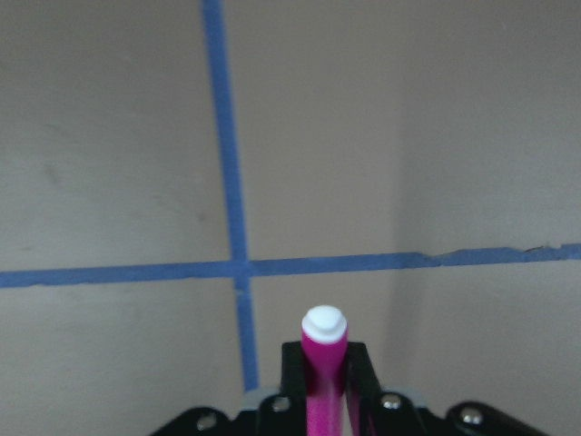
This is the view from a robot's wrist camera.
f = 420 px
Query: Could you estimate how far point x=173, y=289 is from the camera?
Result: Roughly 27.8 centimetres.
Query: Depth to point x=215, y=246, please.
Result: Roughly 27.3 centimetres.
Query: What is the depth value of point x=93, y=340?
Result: Roughly 28.4 centimetres.
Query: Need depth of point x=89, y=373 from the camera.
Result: Roughly 28.9 centimetres.
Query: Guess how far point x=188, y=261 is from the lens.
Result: Roughly 27.5 centimetres.
